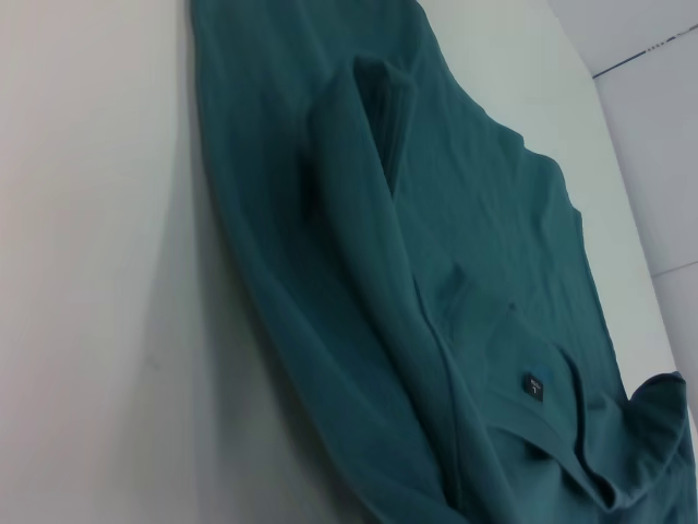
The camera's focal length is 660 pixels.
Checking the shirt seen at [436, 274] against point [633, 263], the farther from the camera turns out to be point [633, 263].
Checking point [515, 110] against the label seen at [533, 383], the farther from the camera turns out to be point [515, 110].
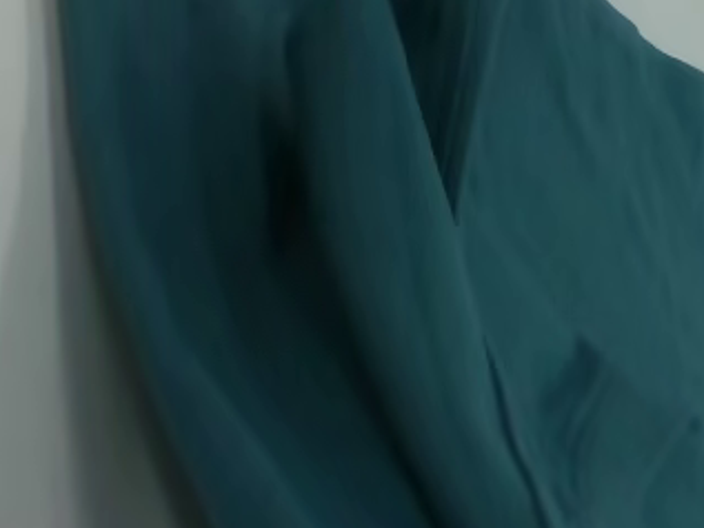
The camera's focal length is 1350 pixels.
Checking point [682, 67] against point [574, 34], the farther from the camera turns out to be point [682, 67].
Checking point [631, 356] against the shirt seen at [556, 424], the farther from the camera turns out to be point [631, 356].
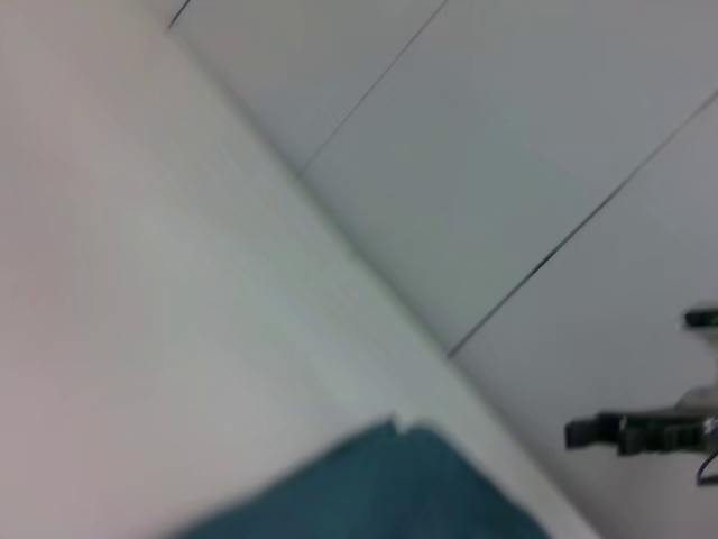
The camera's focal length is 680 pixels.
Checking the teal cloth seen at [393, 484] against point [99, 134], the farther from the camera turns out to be point [99, 134].
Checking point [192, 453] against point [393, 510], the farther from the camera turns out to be point [393, 510].
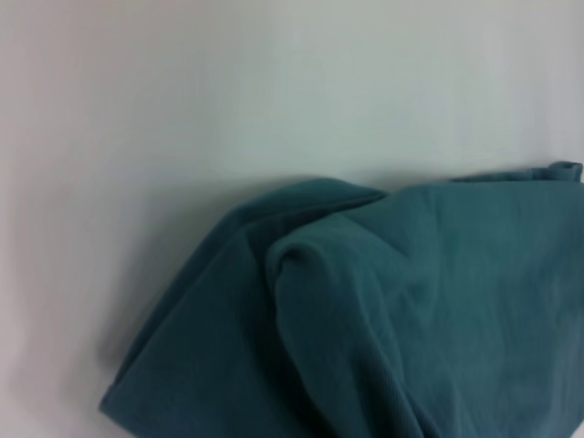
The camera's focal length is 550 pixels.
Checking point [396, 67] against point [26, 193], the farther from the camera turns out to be point [396, 67].
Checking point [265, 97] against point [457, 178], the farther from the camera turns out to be point [457, 178].
